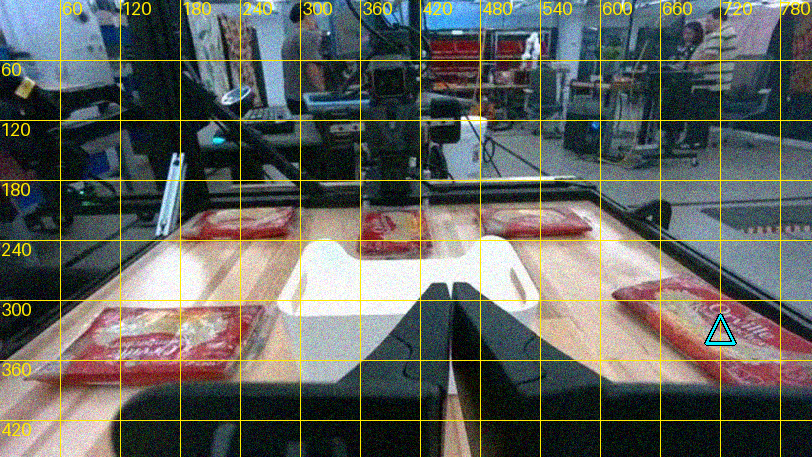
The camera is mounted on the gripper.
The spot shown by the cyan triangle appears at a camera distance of 14.5 inches.
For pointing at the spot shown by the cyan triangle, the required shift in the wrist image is down.
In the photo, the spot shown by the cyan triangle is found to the right of the gripper.
